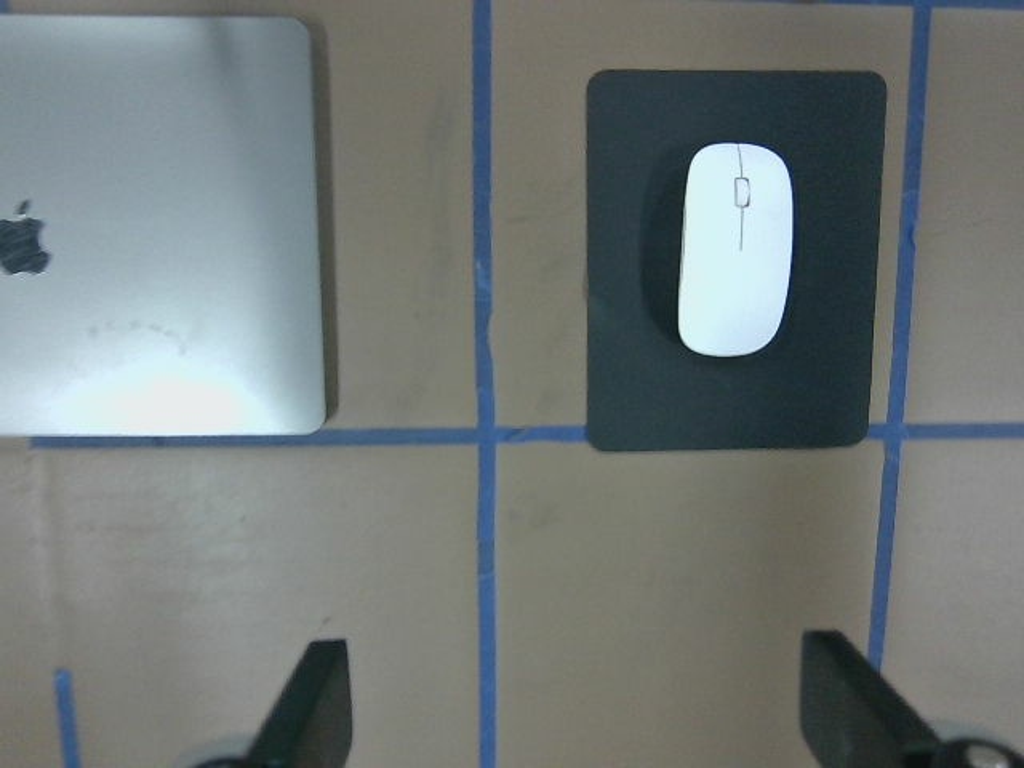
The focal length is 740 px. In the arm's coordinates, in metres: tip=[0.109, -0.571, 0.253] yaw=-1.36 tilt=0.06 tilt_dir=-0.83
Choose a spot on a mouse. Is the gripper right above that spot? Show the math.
Mouse: at (738, 200)
Going straight down, the gripper lands at: (512, 449)
Offset right in the picture: about 0.118 m
Offset up in the picture: about 0.133 m
Picture right, in the arm's axes = (cos(yaw), sin(yaw)) = (cos(-1.36), sin(-1.36)) = (0.209, -0.978)
Picture up, in the arm's axes = (-sin(yaw), cos(yaw)) = (0.978, 0.209)
Move = offset right * picture right + offset up * picture up = 0.118 * (0.209, -0.978) + 0.133 * (0.978, 0.209) = (0.155, -0.088) m
Goal = tip + move = (0.109, -0.571) + (0.155, -0.088) = (0.264, -0.659) m
Length of the move = sqrt(0.155^2 + (-0.088)^2) = 0.178 m
Lined up (within 0.02 m)? 0.178 >= 0.02, so no
